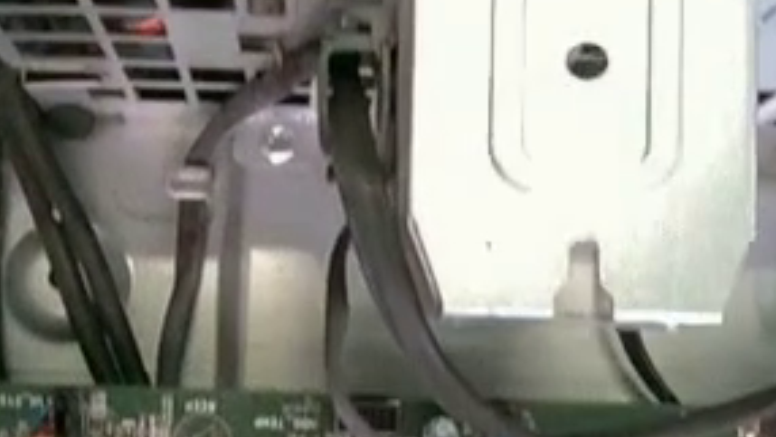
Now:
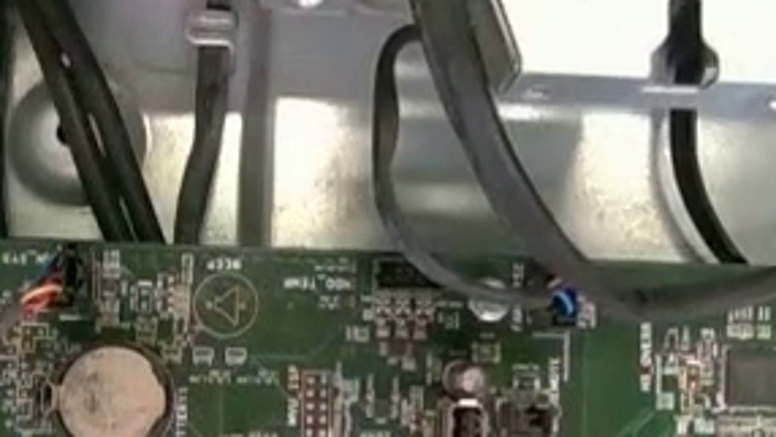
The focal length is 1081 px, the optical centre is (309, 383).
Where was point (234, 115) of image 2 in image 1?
[212, 259]
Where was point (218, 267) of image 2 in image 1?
[195, 408]
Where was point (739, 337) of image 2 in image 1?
out of view
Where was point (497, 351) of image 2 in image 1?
out of view
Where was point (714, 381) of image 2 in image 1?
out of view
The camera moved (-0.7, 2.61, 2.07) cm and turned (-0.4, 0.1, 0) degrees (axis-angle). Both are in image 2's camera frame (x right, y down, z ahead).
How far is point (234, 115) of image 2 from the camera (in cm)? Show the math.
Same point in image 1: (212, 259)
Lens distortion: small
Corrected for the turn = (212, 259) rotated by (0.4, -0.1, 0) degrees = (210, 251)
Parallax in y = 251 - 115 = 136 px
Pixels from centre = 251 - 383 = -132 px
Depth = (focal length × move down - pixels from centre × move ahead) / parallax = (1081 × 2.61 - (-132) × 2.07) / 136 = (2821.41 - (-273.24)) / 136 = 3094.65 / 136 = 22.8 cm
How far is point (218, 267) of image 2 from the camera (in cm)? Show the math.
Same point in image 1: (195, 408)
Lens distortion: small
Corrected for the turn = (195, 408) rotated by (0.4, -0.1, 0) degrees = (193, 400)
Parallax in y = 400 - 267 = 133 px
Pixels from centre = 400 - 383 = 17 px
Depth = (focal length × move down - pixels from centre × move ahead) / parallax = (1081 × 2.61 - 17 × 2.07) / 133 = (2821.41 - 35.19) / 133 = 2786.22 / 133 = 20.9 cm
